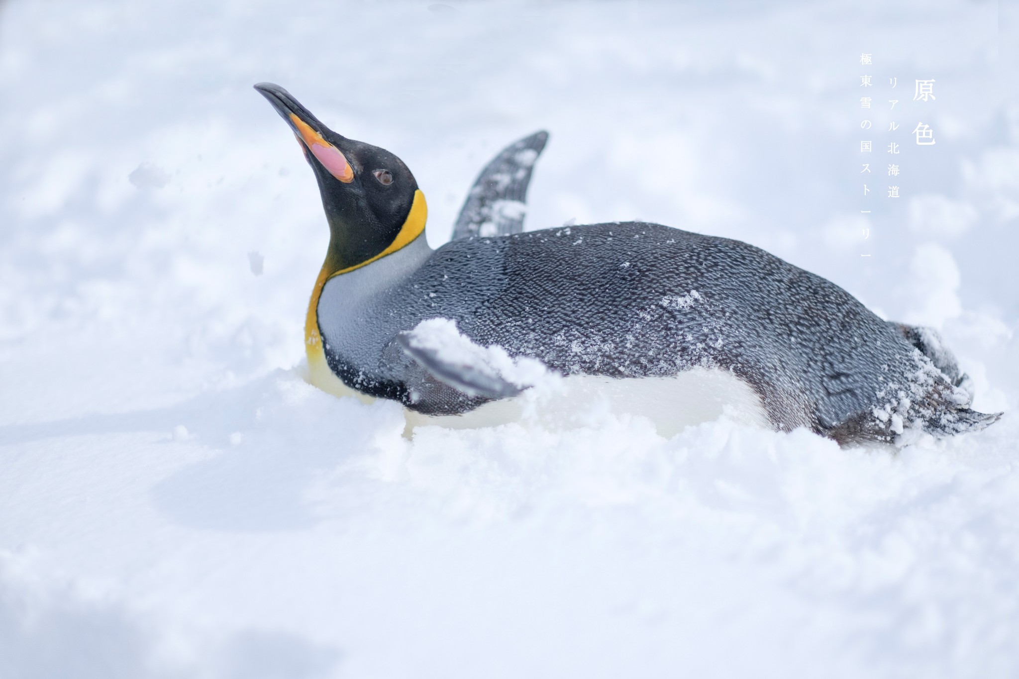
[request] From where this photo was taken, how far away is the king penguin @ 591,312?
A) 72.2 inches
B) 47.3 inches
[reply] B
